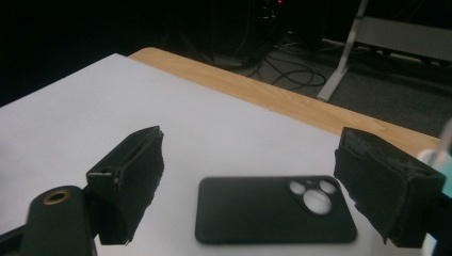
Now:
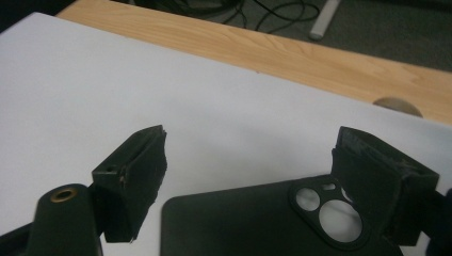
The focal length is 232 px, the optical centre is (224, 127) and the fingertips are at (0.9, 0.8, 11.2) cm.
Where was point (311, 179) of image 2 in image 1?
[300, 176]
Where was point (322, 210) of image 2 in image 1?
[306, 195]
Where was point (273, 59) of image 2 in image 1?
[282, 104]
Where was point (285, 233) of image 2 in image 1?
[281, 204]
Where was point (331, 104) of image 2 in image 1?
[320, 136]
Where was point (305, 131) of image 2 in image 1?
[300, 150]
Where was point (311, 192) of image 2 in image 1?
[300, 183]
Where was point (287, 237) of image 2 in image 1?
[282, 206]
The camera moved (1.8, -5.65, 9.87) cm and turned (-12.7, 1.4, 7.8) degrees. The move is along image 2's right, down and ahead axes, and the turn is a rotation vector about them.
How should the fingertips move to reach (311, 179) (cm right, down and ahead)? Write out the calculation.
In image 1: (300, 176)
Lens distortion: small
With the camera's turn undone = (300, 176) rotated by (12.7, -1.4, -7.8) degrees = (295, 114)
Shift in y = 114 - 179 = -65 px
Pixels from centre = 114 - 127 = -13 px
Depth = (focal length * move down - pixels from centre * move ahead) / shift = (232 * (-5.65) - (-13) * 9.87) / (-65) = (-1310.8 - (-128.31)) / (-65) = -1182.49 / (-65) = 18.2 cm
Right of the camera = (x - centre x) * depth / focal length = (311 - 224) * 18.2 / 232 = 6.8 cm
Down from the camera = (y - centre y) * depth / focal length = (179 - 127) * 18.2 / 232 = 4.1 cm
From the fingertips = (right, down, depth) - fingertips = (6.8, 4.1, 18.2) - (0.9, 0.8, 11.2) = (5.9, 3.3, 7.0) cm
Would the fingertips close on that exact spot? no
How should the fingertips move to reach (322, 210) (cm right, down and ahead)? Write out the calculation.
In image 1: (306, 195)
Lens distortion: small
With the camera's turn undone = (306, 195) rotated by (12.7, -1.4, -7.8) degrees = (302, 131)
Shift in y = 131 - 210 = -79 px
Pixels from centre = 131 - 127 = 4 px
Depth = (focal length * move down - pixels from centre * move ahead) / shift = (232 * (-5.65) - 4 * 9.87) / (-79) = (-1310.8 - 39.48) / (-79) = -1350.28 / (-79) = 17.1 cm
Right of the camera = (x - centre x) * depth / focal length = (322 - 224) * 17.1 / 232 = 7.2 cm
Down from the camera = (y - centre y) * depth / focal length = (210 - 127) * 17.1 / 232 = 6.1 cm
From the fingertips = (right, down, depth) - fingertips = (7.2, 6.1, 17.1) - (0.9, 0.8, 11.2) = (6.3, 5.3, 5.9) cm
Would the fingertips close on that exact spot? no
